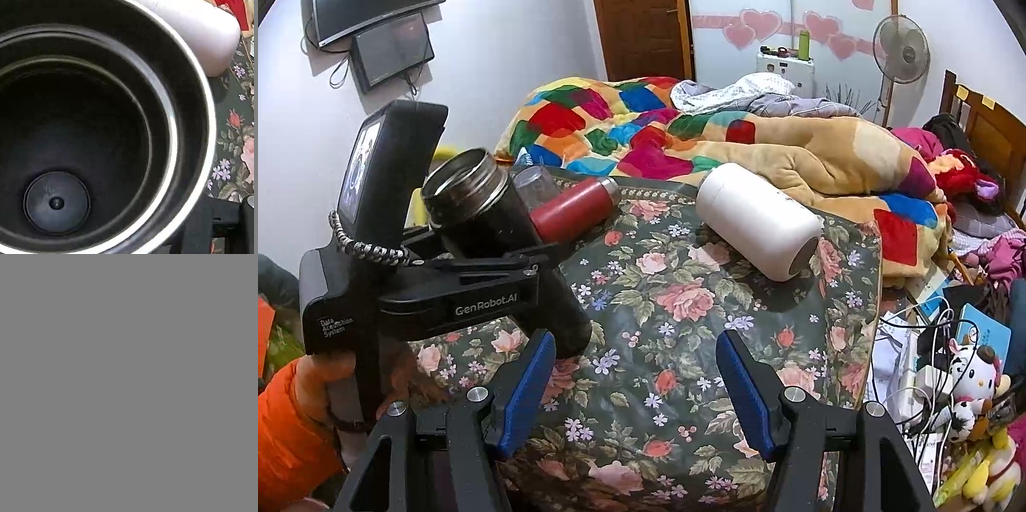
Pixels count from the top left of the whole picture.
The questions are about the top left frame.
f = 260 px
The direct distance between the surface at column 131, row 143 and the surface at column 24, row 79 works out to 5.5 cm.
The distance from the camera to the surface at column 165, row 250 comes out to 22.0 cm.
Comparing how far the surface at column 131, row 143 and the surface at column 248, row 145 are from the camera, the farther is the surface at column 248, row 145.
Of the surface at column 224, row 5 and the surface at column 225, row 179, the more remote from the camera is the surface at column 224, row 5.
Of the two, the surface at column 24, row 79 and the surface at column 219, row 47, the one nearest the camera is the surface at column 24, row 79.
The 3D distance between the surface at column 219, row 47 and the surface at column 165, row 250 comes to 21.0 cm.
